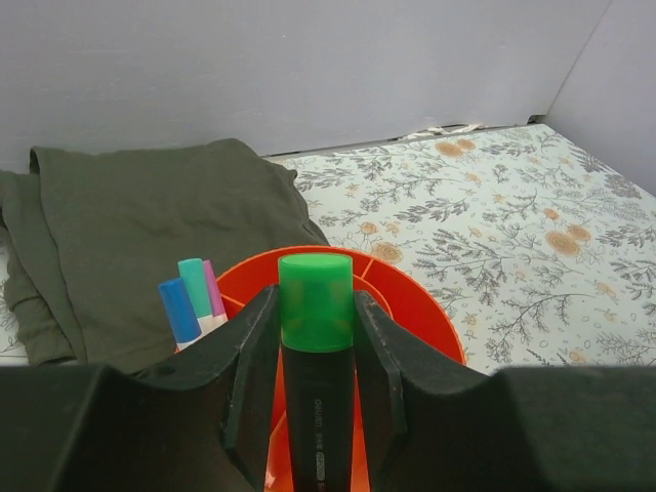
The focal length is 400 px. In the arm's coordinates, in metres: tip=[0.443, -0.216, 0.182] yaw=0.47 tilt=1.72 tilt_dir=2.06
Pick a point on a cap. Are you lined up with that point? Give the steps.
Cap: at (315, 279)
Going straight down, the gripper lands at: (316, 298)
Gap right in the image ≈ -0.004 m
Gap up in the image ≈ -0.012 m (as if seen from straight overhead; perspective puts the point's pixel above the landing spot)
Image right, in the arm's axes = (cos(yaw), sin(yaw)) = (cos(0.47), sin(0.47)) = (0.892, 0.453)
Image up, in the arm's axes = (-sin(yaw), cos(yaw)) = (-0.453, 0.892)
Move = gap right × image right + gap up × image up = -0.004 × (0.892, 0.453) + (-0.012) × (-0.453, 0.892) = (0.002, -0.013) m
Goal = tip + move = (0.443, -0.216) + (0.002, -0.013) = (0.445, -0.229) m
Distance to move = √(0.002² + (-0.013)²) = 0.013 m
Lined up (within 0.02 m)? 0.013 < 0.02, so yes
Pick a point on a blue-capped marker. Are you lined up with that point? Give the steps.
Blue-capped marker: at (174, 294)
Going straight down, the gripper lands at: (316, 298)
Gap right in the image ≈ -0.061 m
Gap up in the image ≈ 0.025 m
Image right, in the arm's axes = (cos(yaw), sin(yaw)) = (cos(0.47), sin(0.47)) = (0.892, 0.453)
Image up, in the arm's axes = (-sin(yaw), cos(yaw)) = (-0.453, 0.892)
Move = gap right × image right + gap up × image up = -0.061 × (0.892, 0.453) + 0.025 × (-0.453, 0.892) = (-0.066, -0.005) m
Goal = tip + move = (0.443, -0.216) + (-0.066, -0.005) = (0.377, -0.221) m
Distance to move = √((-0.066)² + (-0.005)²) = 0.066 m
Lined up (within 0.02 m)? 0.066 ≥ 0.02, so no
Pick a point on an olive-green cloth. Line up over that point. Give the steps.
Olive-green cloth: at (100, 226)
Going straight down, the gripper lands at: (316, 298)
Gap right in the image ≈ -0.158 m
Gap up in the image ≈ 0.152 m
Image right, in the arm's axes = (cos(yaw), sin(yaw)) = (cos(0.47), sin(0.47)) = (0.892, 0.453)
Image up, in the arm's axes = (-sin(yaw), cos(yaw)) = (-0.453, 0.892)
Move = gap right × image right + gap up × image up = -0.158 × (0.892, 0.453) + 0.152 × (-0.453, 0.892) = (-0.210, 0.064) m
Goal = tip + move = (0.443, -0.216) + (-0.210, 0.064) = (0.233, -0.152) m
Distance to move = √((-0.210)² + 0.064²) = 0.220 m
Lined up before the move (within 0.02 m)? 0.220 ≥ 0.02, so no
